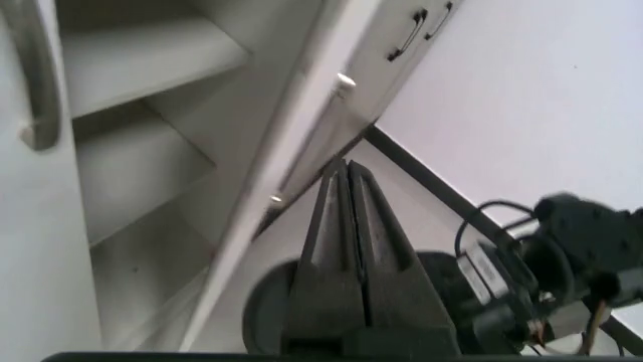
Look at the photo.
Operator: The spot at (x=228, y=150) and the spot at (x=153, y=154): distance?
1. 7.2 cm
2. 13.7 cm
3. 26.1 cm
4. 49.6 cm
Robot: 1
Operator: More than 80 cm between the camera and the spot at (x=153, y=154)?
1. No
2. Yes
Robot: 1
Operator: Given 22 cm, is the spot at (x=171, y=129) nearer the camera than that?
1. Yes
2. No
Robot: 2
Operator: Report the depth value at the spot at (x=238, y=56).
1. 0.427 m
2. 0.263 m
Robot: 2
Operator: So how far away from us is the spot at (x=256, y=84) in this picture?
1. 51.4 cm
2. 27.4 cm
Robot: 2
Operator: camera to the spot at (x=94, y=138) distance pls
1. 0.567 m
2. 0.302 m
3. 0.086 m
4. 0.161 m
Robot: 2
